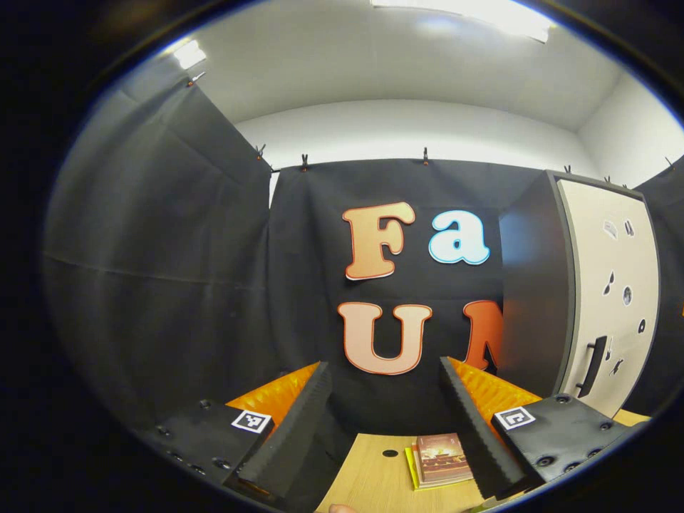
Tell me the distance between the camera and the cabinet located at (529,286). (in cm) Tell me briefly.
Looks like 40.4 cm.
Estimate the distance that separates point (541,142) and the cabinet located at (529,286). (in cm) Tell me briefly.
Just about 198.4 cm.
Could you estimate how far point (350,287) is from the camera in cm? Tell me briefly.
Close to 84.6 cm.
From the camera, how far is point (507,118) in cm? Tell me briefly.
Maybe 130.6 cm.
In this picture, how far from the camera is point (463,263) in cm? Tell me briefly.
74.6 cm, roughly.
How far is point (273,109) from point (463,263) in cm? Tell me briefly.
They're about 240.2 cm apart.
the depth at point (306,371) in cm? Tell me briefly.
13.5 cm from the camera.
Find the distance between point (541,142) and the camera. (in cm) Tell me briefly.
119.3 cm, roughly.
